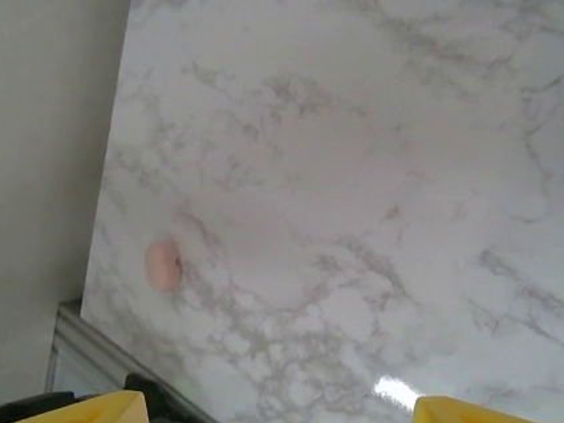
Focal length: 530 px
| distance from camera to pixel (x=63, y=329) (centimetres) | 79.9 |
| pixel (x=49, y=295) distance from viewpoint (centimetres) | 79.4 |
| pixel (x=4, y=192) or pixel (x=442, y=113) in front | pixel (x=442, y=113) |
| pixel (x=43, y=88) depth value (centimetres) | 71.7 |
